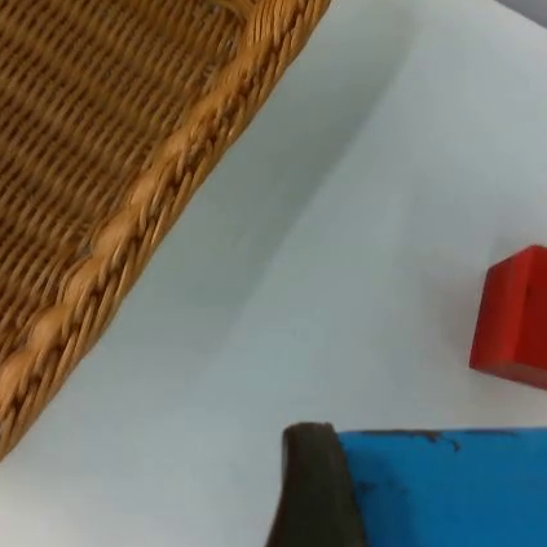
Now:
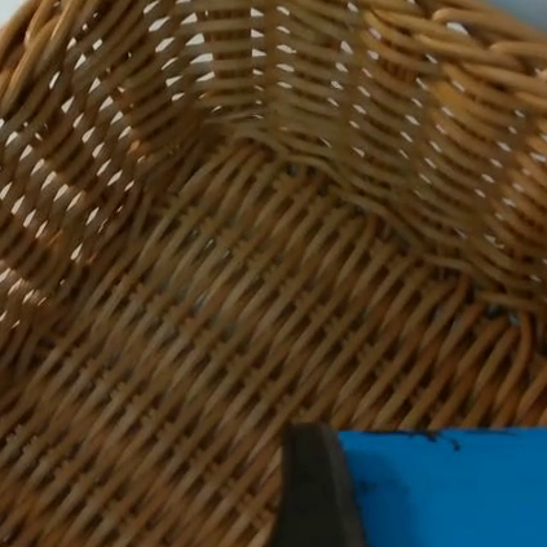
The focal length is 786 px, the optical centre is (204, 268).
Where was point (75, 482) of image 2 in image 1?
out of view
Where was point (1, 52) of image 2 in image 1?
out of view
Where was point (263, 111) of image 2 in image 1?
out of view
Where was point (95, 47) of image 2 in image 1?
out of view
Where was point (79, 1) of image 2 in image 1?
out of view
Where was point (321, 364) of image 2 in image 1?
[88, 18]
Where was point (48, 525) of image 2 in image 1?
out of view
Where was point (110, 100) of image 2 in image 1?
out of view
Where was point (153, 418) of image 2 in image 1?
out of view
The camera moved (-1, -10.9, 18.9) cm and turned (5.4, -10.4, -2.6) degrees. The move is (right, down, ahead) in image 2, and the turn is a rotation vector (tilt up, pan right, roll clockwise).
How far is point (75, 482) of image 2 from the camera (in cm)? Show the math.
Match in image 1: out of view, so can't triangulate
Depth by eye ~ 20.0 cm
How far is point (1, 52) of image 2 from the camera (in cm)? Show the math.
Match in image 1: out of view, so can't triangulate
Depth by eye ~ 17.8 cm
